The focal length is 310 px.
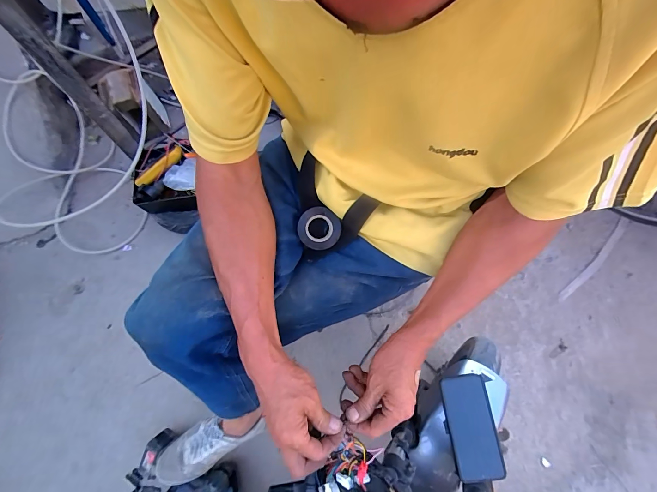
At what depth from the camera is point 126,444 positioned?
0.89m

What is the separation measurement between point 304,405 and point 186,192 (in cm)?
85.8

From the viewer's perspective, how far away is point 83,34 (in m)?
1.21

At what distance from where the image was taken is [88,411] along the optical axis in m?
0.94

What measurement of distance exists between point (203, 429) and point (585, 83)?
2.801ft

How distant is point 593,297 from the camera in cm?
98.6

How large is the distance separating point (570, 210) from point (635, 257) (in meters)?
1.02

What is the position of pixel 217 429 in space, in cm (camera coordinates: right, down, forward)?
(-24.2, 40.0, 68.2)

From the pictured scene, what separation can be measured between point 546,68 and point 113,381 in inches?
48.93

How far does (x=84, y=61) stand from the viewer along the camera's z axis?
118.2 centimetres

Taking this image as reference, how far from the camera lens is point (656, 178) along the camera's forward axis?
0.954 ft

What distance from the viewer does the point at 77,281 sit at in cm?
103.1

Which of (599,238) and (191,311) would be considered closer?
(191,311)

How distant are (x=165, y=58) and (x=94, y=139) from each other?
1145 millimetres

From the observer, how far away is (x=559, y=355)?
933mm

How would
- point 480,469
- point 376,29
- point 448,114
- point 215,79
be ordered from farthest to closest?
1. point 480,469
2. point 215,79
3. point 448,114
4. point 376,29

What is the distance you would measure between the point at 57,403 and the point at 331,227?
1085 millimetres

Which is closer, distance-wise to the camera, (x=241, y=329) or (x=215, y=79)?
(x=215, y=79)

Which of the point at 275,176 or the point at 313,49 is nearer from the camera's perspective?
the point at 313,49

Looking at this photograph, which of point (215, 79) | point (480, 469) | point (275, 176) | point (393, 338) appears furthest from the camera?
point (480, 469)

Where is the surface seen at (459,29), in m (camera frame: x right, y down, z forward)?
(0.077, -0.127, 0.183)

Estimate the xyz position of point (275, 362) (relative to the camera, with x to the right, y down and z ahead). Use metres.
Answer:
(-0.063, 0.137, 0.369)

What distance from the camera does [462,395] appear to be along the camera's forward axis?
22.33 inches
